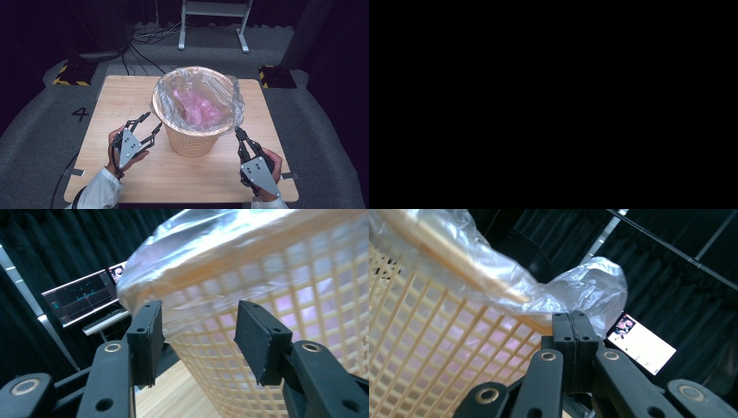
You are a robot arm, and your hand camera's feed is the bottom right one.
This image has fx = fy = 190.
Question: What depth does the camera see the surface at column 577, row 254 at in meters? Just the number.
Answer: 2.33

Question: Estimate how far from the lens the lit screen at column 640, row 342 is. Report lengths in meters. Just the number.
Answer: 2.01

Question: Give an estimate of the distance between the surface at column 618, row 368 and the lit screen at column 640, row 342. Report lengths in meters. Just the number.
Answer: 2.17

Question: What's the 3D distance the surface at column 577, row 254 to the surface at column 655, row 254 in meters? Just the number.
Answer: 0.90

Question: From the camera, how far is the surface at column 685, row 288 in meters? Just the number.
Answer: 2.13

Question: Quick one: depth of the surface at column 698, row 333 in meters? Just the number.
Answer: 2.10

